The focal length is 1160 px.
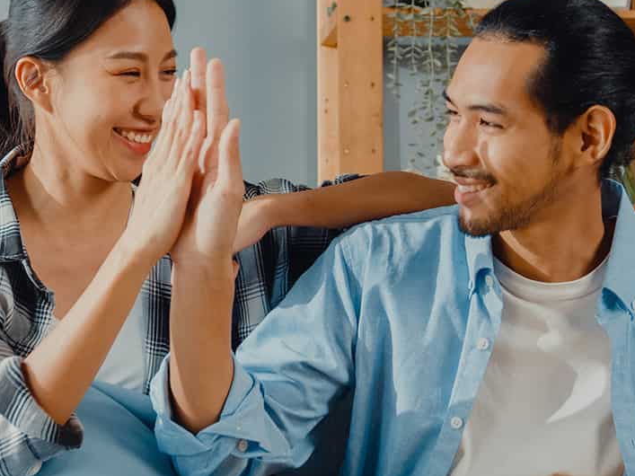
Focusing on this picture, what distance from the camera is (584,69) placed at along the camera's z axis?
149 centimetres

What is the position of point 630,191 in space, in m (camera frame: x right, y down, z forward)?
(0.86, -0.13, 3.30)

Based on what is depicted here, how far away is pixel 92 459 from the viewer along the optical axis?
1322 mm

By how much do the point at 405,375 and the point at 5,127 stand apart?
0.77 m

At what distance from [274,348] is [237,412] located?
0.13 meters

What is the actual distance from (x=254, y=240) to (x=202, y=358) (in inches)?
9.5

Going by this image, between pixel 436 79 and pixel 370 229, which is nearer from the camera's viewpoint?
pixel 370 229

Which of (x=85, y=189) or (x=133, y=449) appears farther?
(x=85, y=189)

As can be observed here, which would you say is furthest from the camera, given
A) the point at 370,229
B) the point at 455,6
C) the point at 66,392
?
the point at 455,6

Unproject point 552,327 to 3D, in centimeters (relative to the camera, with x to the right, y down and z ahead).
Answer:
(29, 11, 148)

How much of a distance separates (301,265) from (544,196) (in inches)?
14.7

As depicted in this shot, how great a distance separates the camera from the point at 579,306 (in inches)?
58.8

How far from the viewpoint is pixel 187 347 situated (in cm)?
133

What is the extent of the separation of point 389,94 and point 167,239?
7.20ft

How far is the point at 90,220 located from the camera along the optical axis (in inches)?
65.5

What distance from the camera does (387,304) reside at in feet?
4.88

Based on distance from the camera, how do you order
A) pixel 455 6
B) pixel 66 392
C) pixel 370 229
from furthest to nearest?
pixel 455 6
pixel 370 229
pixel 66 392

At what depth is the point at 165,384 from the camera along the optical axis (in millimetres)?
1383

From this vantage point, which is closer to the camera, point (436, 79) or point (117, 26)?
point (117, 26)

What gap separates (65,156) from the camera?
5.35 ft

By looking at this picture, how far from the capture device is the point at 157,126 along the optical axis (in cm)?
160

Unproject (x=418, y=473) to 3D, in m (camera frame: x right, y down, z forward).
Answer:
(0.12, 0.29, 1.41)

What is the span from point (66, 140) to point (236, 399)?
49 centimetres
